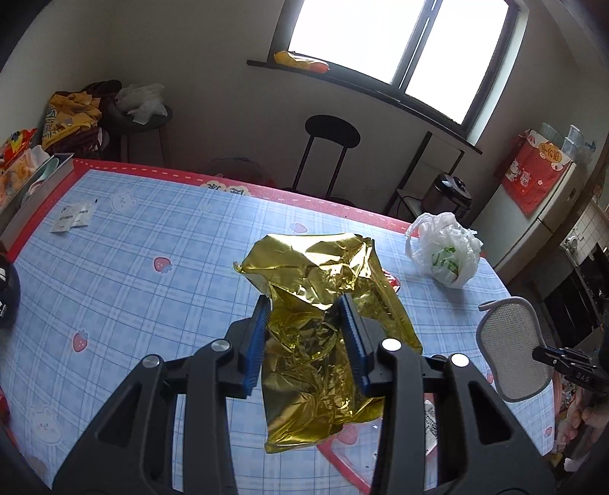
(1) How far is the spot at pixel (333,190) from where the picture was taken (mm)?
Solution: 1377 mm.
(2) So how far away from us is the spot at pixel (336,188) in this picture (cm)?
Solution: 137.0 cm.
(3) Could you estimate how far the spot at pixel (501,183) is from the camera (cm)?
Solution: 131.8 cm.
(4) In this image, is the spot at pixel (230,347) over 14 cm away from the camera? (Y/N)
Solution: N.
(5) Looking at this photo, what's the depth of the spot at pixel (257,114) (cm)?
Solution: 96.1 cm.
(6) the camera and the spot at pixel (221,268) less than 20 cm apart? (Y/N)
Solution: N.
